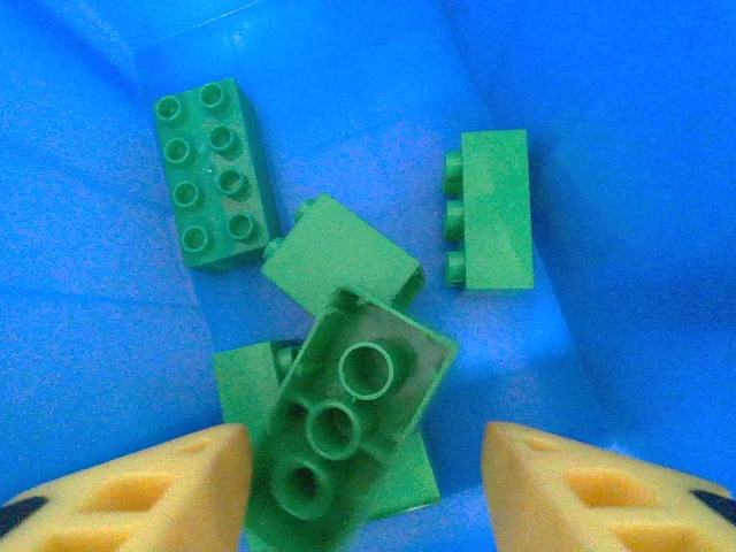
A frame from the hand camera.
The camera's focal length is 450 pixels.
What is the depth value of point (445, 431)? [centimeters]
Approximately 15.6 centimeters

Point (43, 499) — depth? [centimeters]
Approximately 6.2 centimeters

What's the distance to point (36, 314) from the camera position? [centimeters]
Approximately 9.9 centimeters

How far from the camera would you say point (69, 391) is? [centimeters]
Approximately 9.9 centimeters

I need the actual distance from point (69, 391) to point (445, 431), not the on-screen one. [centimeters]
Approximately 11.3 centimeters

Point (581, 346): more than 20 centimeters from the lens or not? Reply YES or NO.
NO

